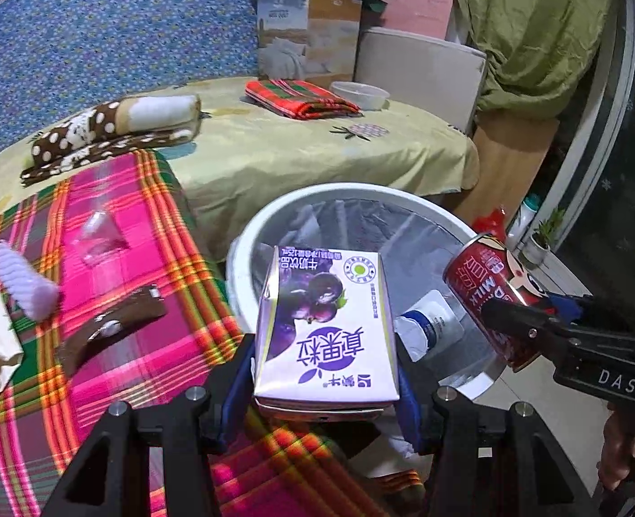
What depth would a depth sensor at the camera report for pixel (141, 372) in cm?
Roughly 12.7 cm.
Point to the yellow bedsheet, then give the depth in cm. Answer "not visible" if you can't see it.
(306, 155), 53.3 cm
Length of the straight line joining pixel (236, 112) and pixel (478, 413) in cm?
Roughly 85.5 cm.
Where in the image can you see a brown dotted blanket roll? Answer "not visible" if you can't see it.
(112, 125)
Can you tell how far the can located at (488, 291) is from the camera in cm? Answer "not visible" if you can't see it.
Roughly 14.1 cm.
